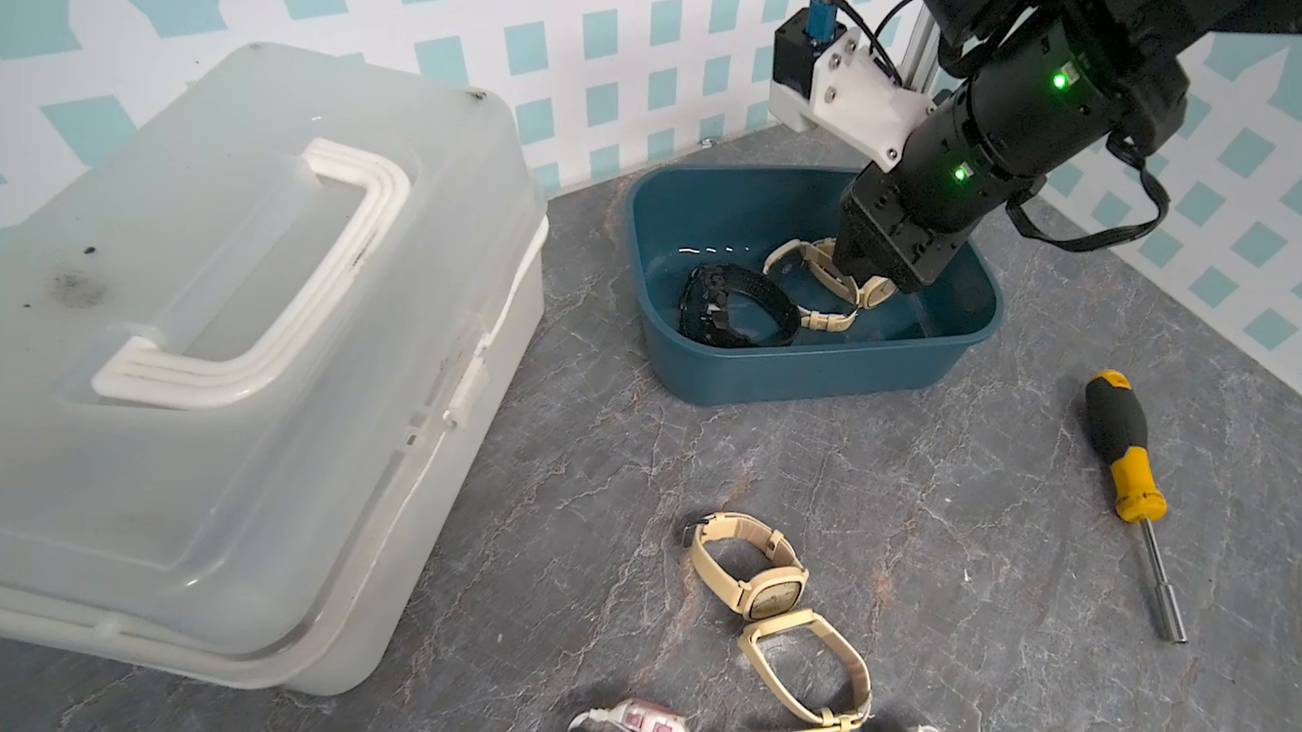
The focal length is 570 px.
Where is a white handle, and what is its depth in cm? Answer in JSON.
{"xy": [148, 374], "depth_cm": 18.9}
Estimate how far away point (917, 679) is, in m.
0.31
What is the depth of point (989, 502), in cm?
37.6
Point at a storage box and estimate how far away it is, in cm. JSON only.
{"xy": [200, 389], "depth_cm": 18.9}
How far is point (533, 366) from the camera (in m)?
0.37
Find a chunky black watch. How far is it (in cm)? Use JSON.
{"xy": [719, 277], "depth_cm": 37.6}
